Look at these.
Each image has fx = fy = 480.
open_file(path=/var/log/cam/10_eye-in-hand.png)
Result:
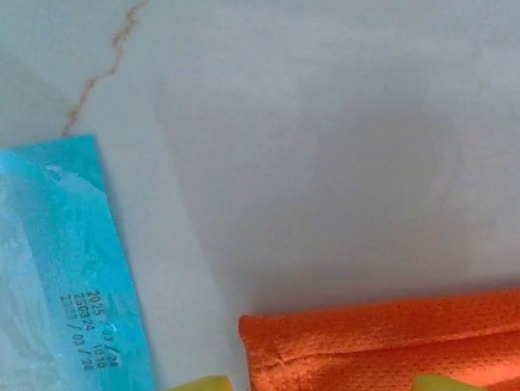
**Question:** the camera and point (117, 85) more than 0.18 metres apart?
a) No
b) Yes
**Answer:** a

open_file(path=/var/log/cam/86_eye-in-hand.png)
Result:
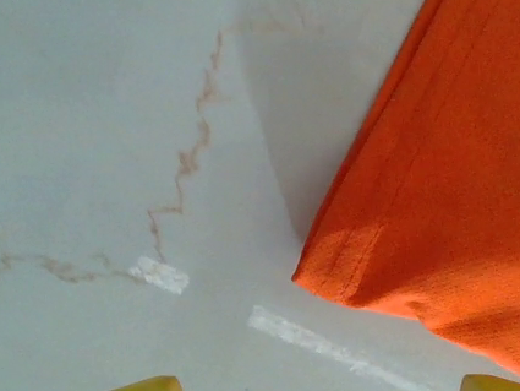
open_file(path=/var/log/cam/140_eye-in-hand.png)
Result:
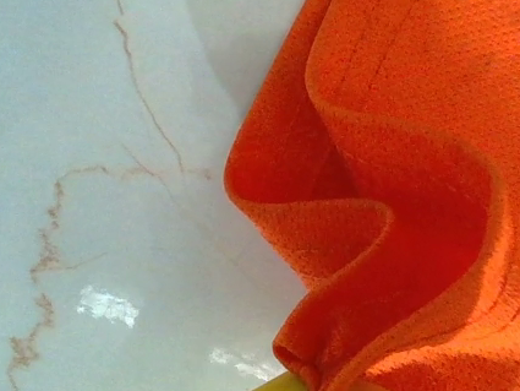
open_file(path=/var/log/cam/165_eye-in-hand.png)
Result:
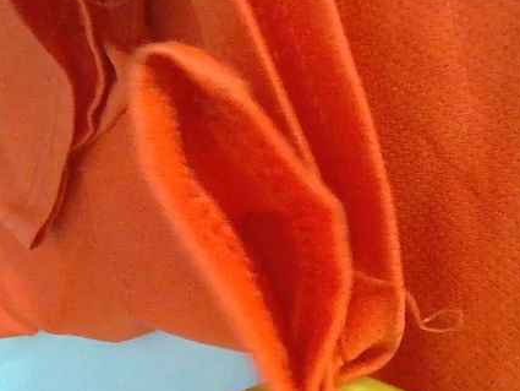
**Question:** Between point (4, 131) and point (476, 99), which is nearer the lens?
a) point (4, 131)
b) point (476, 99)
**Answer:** b

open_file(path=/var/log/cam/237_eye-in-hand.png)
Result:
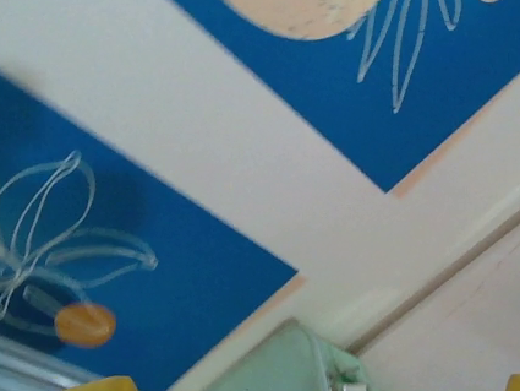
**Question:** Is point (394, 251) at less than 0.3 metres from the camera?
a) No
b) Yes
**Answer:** a

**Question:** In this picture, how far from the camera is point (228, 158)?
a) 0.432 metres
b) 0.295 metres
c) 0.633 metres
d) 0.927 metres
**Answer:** a

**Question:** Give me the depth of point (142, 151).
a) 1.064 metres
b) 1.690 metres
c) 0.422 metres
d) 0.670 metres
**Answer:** c

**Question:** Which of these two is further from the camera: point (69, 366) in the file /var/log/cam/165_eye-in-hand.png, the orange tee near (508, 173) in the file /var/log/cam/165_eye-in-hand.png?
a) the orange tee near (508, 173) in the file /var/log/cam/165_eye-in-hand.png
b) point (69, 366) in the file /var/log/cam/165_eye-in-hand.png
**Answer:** b

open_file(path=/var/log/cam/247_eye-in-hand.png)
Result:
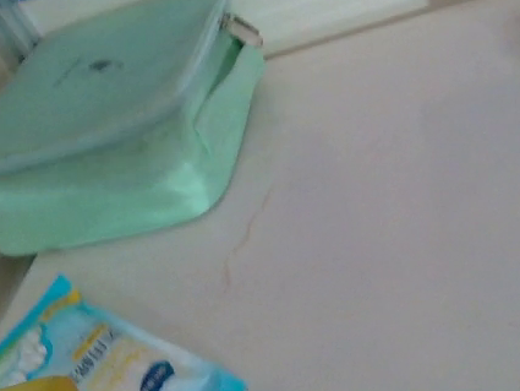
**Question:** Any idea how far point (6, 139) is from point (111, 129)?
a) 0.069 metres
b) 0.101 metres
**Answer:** b

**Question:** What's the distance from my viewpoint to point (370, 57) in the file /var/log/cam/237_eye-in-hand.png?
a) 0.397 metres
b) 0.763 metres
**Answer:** a

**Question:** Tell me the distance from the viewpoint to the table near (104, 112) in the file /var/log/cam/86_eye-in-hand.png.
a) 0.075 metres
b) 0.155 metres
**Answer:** b

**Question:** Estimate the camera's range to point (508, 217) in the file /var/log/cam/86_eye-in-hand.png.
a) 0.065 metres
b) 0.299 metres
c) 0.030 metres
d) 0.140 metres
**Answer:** d

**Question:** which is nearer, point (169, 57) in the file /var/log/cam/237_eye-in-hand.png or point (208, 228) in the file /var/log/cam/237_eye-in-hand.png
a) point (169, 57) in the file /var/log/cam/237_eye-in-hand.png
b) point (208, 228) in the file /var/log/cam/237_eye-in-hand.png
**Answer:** a

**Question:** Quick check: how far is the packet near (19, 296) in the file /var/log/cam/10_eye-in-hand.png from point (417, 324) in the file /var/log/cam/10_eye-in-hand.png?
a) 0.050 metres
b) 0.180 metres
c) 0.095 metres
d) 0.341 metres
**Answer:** c

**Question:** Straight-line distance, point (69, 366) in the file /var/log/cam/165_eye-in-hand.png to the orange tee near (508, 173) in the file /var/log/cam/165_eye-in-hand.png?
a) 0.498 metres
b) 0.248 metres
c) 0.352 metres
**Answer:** b

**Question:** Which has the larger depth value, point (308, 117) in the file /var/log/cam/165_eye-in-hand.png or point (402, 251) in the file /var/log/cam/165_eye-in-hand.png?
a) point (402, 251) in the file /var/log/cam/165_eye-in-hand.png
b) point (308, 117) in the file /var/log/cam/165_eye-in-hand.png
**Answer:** a

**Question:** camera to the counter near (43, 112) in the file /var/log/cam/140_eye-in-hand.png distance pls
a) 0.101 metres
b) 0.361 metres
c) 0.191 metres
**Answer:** a

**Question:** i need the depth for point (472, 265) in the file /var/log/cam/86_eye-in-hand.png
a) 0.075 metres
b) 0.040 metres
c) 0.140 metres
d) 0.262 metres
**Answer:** c

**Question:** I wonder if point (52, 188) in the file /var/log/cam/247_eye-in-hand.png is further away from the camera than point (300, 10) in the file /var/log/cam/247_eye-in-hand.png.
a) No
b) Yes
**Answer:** a

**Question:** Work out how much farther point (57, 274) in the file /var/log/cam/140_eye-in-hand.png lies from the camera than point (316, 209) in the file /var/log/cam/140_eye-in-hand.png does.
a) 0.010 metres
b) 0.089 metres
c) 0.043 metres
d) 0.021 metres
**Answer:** d

